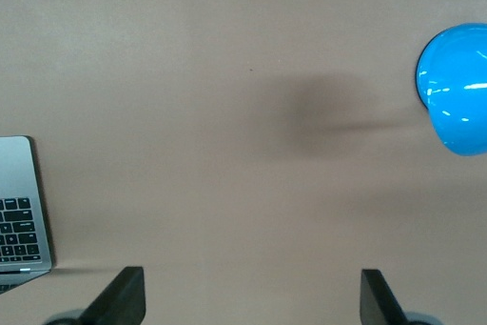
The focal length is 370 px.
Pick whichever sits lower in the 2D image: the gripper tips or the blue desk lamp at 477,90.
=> the gripper tips
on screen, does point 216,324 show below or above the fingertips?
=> below
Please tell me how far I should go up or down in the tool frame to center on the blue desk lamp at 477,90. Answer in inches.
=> 3.4in up
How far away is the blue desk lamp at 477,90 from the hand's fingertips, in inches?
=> 9.5in
